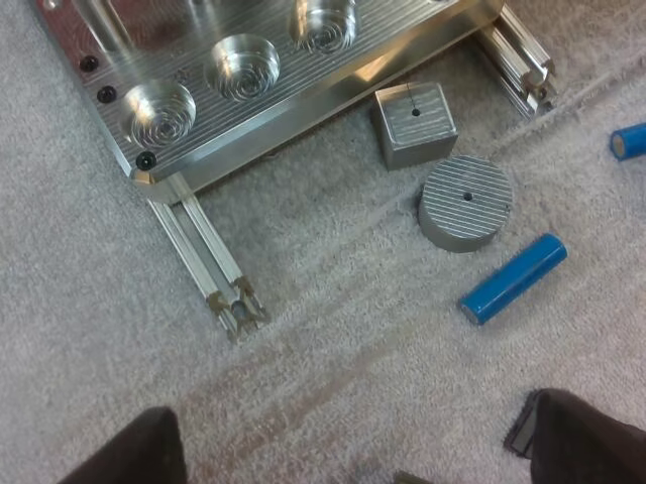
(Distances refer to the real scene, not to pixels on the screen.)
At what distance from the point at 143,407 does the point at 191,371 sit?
0.032 meters

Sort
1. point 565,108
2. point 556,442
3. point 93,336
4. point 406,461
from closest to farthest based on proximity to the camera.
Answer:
point 556,442, point 406,461, point 93,336, point 565,108

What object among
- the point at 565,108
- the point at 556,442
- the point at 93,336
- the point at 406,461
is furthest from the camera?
the point at 565,108

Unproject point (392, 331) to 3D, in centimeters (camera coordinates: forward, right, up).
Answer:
(35.0, 3.2, -4.4)

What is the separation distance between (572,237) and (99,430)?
290 millimetres

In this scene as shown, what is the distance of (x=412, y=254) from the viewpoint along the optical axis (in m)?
0.363

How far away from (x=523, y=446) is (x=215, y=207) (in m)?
0.220

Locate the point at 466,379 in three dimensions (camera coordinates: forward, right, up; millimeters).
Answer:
(342, 73, -70)

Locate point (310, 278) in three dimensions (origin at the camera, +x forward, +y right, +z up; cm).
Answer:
(36.0, -1.5, -1.5)

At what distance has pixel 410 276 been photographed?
0.360 m

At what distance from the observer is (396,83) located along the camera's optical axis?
0.392 m

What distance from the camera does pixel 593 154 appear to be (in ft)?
1.242

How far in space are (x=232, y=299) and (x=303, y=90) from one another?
0.121 meters

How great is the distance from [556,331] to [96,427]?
0.260 m

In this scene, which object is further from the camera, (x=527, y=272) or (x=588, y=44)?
(x=588, y=44)

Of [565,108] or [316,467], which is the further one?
[565,108]

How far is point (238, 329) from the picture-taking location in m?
0.350

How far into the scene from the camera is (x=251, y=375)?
34.5 centimetres

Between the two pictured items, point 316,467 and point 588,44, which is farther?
point 588,44

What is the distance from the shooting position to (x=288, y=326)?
1.155ft

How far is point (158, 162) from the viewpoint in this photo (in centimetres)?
32.1

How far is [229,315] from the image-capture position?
34.4 centimetres

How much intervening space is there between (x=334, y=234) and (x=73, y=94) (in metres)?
0.194
